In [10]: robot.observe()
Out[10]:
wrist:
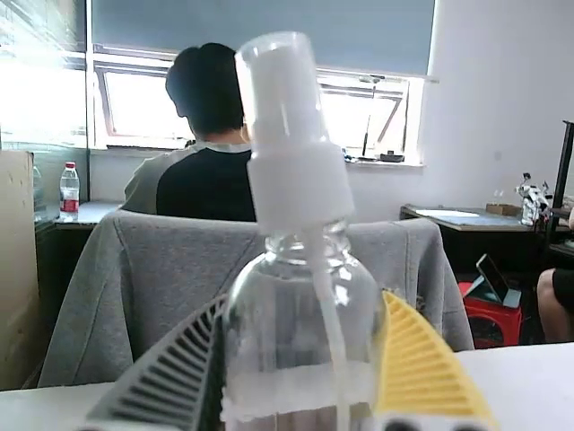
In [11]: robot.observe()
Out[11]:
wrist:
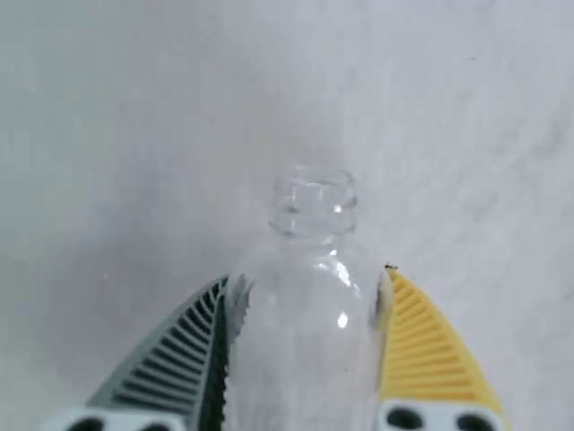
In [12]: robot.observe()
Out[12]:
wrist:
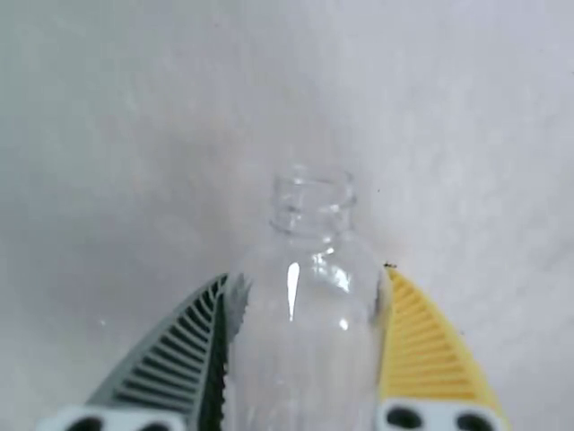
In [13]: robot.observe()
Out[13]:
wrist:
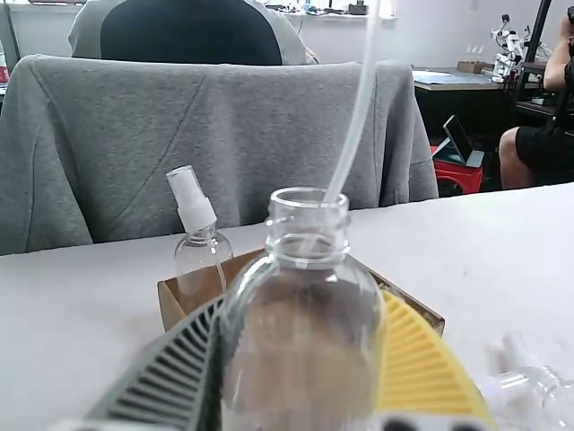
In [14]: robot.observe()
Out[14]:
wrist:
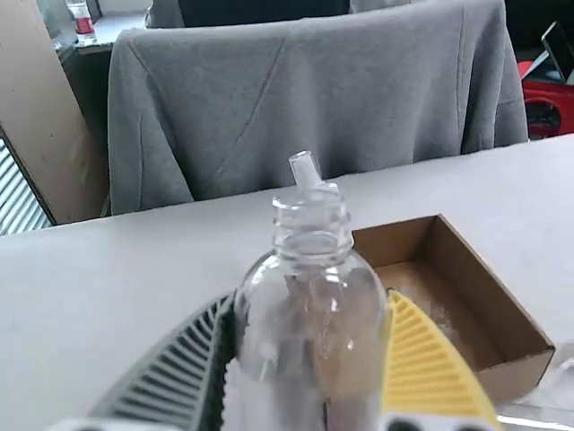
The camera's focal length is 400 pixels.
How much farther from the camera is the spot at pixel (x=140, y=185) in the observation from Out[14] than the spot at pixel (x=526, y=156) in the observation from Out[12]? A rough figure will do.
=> 0.4 meters.
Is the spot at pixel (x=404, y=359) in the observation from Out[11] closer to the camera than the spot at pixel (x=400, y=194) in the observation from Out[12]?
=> Yes.
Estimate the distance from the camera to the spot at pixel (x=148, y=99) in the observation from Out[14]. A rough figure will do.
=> Approx. 0.5 meters.
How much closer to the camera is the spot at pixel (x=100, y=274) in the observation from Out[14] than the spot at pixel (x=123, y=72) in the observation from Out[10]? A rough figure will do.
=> 2.2 meters.
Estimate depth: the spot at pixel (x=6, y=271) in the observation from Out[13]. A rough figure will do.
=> Approx. 0.5 meters.
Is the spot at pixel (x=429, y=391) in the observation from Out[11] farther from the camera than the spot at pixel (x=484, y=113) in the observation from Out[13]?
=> No.
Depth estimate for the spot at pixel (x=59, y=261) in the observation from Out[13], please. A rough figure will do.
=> Approx. 0.5 meters.
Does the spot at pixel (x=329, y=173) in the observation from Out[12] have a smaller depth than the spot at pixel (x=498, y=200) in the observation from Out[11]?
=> Yes.
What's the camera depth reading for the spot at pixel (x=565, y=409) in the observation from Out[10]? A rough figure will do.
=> Approx. 0.5 meters.
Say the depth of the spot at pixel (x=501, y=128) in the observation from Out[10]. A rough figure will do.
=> Approx. 3.2 meters.
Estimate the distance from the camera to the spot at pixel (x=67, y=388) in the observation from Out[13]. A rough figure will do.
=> Approx. 0.3 meters.
